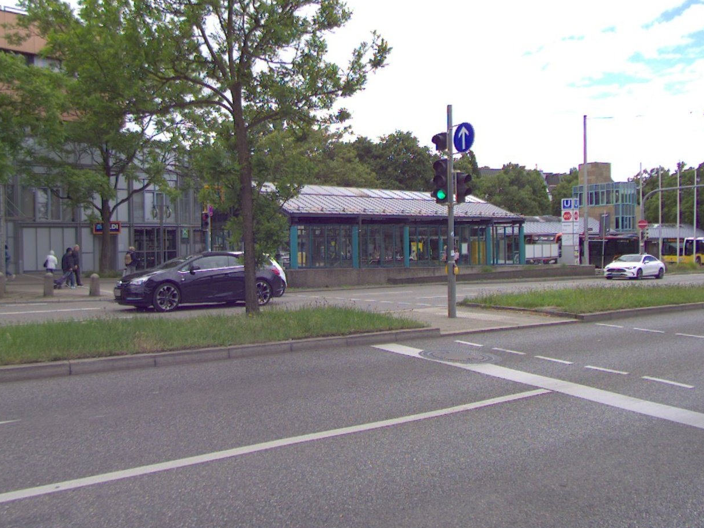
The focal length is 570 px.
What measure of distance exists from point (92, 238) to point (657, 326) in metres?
30.7

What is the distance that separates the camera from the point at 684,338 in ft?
32.3

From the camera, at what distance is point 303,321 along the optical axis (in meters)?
8.60

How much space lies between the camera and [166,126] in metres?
26.5

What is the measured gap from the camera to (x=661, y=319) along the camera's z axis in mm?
12086

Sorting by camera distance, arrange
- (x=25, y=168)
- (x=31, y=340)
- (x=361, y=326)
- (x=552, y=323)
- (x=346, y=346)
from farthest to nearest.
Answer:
(x=25, y=168), (x=552, y=323), (x=361, y=326), (x=346, y=346), (x=31, y=340)

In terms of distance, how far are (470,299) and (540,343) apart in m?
5.19

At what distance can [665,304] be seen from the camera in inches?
569

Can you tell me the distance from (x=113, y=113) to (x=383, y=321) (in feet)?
16.7

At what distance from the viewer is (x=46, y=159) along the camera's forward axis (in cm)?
3088

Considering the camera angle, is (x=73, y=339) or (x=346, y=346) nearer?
(x=73, y=339)

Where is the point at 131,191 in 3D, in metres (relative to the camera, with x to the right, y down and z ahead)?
(-14.19, -4.49, 34.87)

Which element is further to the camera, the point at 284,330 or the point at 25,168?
the point at 25,168

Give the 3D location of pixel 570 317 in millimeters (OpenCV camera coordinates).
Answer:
(4292, 1012, 12005)

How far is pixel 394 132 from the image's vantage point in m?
72.8

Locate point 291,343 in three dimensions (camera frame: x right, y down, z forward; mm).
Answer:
(-858, 1069, 7922)

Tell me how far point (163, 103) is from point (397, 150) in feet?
215

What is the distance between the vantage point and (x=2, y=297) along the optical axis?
52.1 feet

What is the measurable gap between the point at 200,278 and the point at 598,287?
10.1 metres

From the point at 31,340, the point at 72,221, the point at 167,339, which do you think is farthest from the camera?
the point at 72,221

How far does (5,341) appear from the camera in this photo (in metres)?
6.11

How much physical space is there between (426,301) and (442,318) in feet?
11.7
